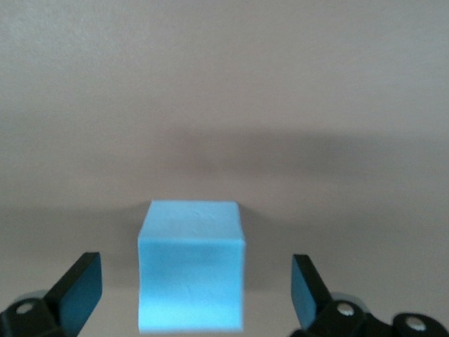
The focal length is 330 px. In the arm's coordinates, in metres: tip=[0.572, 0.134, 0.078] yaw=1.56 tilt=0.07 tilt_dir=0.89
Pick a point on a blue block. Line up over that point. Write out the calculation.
Blue block: at (191, 242)
Spot straight below the gripper: (199, 242)
Error right in the picture ≈ -0.004 m
Error up in the picture ≈ 0.001 m
Picture right, in the arm's axes = (cos(yaw), sin(yaw)) = (cos(1.56), sin(1.56)) = (0.011, 1.000)
Picture up, in the arm's axes = (-sin(yaw), cos(yaw)) = (-1.000, 0.011)
Move = error right × picture right + error up × picture up = -0.004 × (0.011, 1.000) + 0.001 × (-1.000, 0.011) = (-0.001, -0.004) m
New position = tip + move = (0.572, 0.134) + (-0.001, -0.004) = (0.571, 0.130) m
Distance to move = √((-0.001)² + (-0.004)²) = 0.004 m
Already lined up (within 0.02 m)? 0.004 < 0.02, so yes
